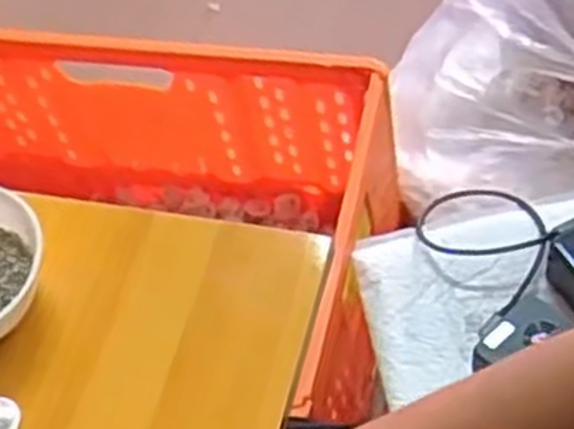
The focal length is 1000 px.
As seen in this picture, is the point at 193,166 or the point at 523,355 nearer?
the point at 523,355

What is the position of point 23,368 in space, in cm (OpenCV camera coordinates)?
(-16.0, 9.5, 62.1)

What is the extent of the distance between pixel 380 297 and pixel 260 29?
1177 mm

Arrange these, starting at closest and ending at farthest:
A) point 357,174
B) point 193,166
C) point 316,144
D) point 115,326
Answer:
point 115,326 → point 357,174 → point 316,144 → point 193,166

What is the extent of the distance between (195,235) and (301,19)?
53.01 inches

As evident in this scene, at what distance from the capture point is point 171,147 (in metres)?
1.19

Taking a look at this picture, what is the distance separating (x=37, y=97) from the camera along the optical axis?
1.13m

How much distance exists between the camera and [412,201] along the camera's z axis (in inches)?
43.10

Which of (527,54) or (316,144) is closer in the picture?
(527,54)

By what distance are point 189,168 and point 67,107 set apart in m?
0.15

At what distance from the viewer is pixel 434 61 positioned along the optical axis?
3.794 ft

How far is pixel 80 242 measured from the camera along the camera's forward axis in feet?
2.09

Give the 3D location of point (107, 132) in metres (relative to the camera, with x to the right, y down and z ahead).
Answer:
(-0.203, -0.091, 1.169)

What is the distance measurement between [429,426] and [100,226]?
28.1 cm

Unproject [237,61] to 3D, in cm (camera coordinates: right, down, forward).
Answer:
(-4.7, -14.9, 100.6)

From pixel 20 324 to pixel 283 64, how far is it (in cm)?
45.3

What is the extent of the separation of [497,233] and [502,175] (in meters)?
0.18

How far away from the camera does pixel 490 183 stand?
100.6 cm

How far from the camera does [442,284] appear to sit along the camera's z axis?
0.84 meters

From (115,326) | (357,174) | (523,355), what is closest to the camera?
(523,355)

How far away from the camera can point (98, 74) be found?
107.1 cm

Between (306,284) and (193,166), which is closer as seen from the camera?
(306,284)

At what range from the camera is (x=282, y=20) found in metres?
1.94
